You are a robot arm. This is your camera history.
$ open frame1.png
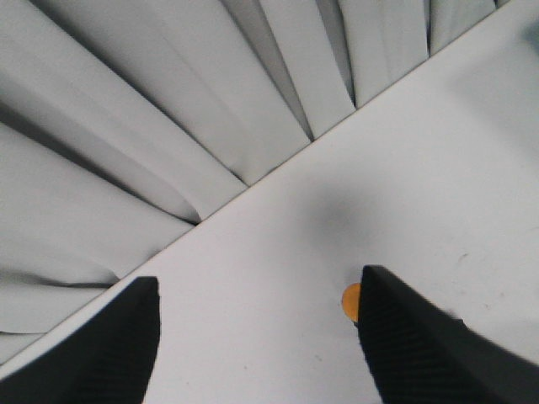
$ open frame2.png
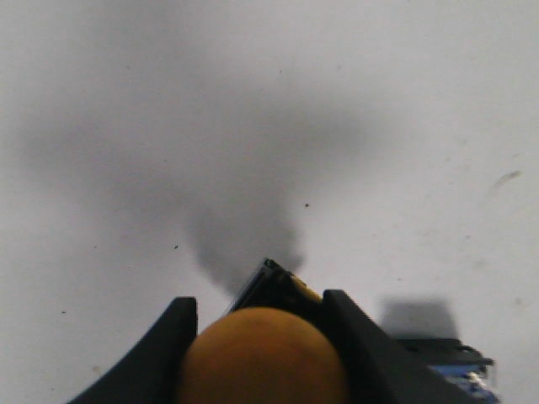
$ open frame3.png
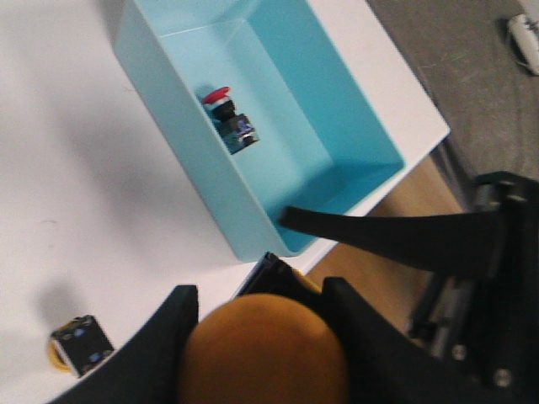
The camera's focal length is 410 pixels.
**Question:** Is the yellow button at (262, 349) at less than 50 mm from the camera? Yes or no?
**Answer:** No

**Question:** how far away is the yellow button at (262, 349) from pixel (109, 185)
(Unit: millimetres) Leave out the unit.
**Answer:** 412

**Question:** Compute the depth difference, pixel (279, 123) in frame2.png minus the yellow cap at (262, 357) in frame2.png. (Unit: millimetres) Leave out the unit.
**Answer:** 93

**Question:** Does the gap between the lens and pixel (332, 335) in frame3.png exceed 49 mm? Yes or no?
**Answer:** Yes

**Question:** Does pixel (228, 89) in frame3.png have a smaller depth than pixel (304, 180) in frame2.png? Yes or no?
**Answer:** No

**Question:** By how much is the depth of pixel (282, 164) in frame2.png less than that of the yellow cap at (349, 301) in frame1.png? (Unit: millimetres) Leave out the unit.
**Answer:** 260

